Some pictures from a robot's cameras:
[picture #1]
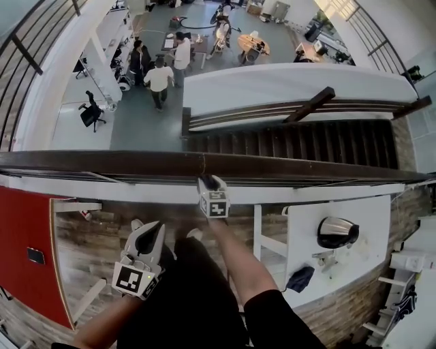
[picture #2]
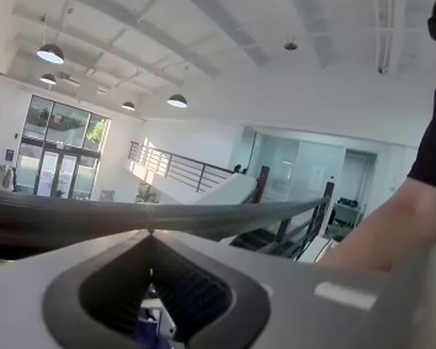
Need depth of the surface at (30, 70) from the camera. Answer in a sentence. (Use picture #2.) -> It's about 3.39 m away.
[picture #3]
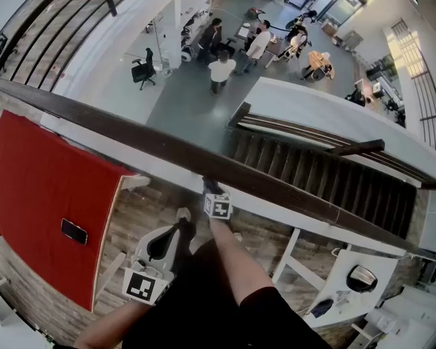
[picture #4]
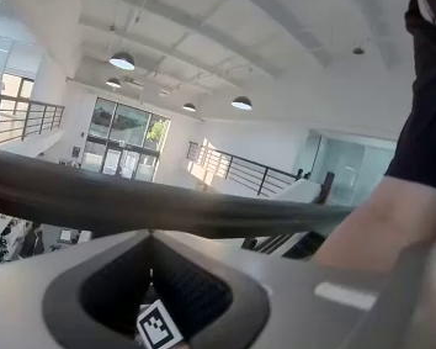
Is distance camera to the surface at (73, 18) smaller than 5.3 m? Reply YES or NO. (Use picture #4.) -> YES.
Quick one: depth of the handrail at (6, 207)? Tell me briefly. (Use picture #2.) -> Approximately 0.10 m.
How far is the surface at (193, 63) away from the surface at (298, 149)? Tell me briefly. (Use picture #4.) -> About 3.62 m apart.
